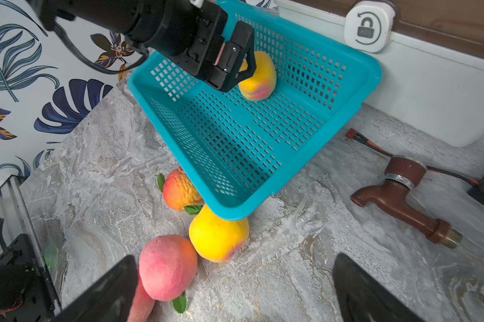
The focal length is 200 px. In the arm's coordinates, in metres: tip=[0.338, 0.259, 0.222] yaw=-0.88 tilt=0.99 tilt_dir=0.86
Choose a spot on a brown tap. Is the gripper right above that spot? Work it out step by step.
Brown tap: at (405, 172)
Where the gripper would land: (276, 269)
Offset right in the picture ≈ 0.170 m
Offset up in the picture ≈ 0.098 m
Picture right, in the arm's axes = (cos(yaw), sin(yaw)) = (cos(-0.88), sin(-0.88)) = (0.637, -0.771)
Picture up, in the arm's axes = (-sin(yaw), cos(yaw)) = (0.771, 0.637)
Move = offset right × picture right + offset up × picture up = 0.170 × (0.637, -0.771) + 0.098 × (0.771, 0.637) = (0.184, -0.069) m
Target = tip + move = (0.338, 0.259) + (0.184, -0.069) = (0.522, 0.190) m
Length of the move = √(0.184² + (-0.069)²) = 0.197 m
Lined up (within 0.02 m)? 0.197 ≥ 0.02, so no
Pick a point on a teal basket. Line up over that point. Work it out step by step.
Teal basket: at (241, 145)
Where the gripper would land: (276, 269)
Offset right in the picture ≈ -0.049 m
Offset up in the picture ≈ 0.189 m
Picture right, in the arm's axes = (cos(yaw), sin(yaw)) = (cos(-0.88), sin(-0.88)) = (0.637, -0.771)
Picture up, in the arm's axes = (-sin(yaw), cos(yaw)) = (0.771, 0.637)
Move = offset right × picture right + offset up × picture up = -0.049 × (0.637, -0.771) + 0.189 × (0.771, 0.637) = (0.115, 0.158) m
Target = tip + move = (0.338, 0.259) + (0.115, 0.158) = (0.453, 0.417) m
Length of the move = √(0.115² + 0.158²) = 0.195 m
Lined up before the move (within 0.02 m)? 0.195 ≥ 0.02, so no
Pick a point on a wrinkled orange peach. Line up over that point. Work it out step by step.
Wrinkled orange peach: at (181, 195)
Where the gripper would land: (276, 269)
Offset right in the picture ≈ -0.129 m
Offset up in the picture ≈ 0.090 m
Picture right, in the arm's axes = (cos(yaw), sin(yaw)) = (cos(-0.88), sin(-0.88)) = (0.637, -0.771)
Picture up, in the arm's axes = (-sin(yaw), cos(yaw)) = (0.771, 0.637)
Move = offset right × picture right + offset up × picture up = -0.129 × (0.637, -0.771) + 0.090 × (0.771, 0.637) = (-0.013, 0.157) m
Target = tip + move = (0.338, 0.259) + (-0.013, 0.157) = (0.325, 0.416) m
Length of the move = √((-0.013)² + 0.157²) = 0.158 m
Lined up before the move (within 0.02 m)? 0.158 ≥ 0.02, so no
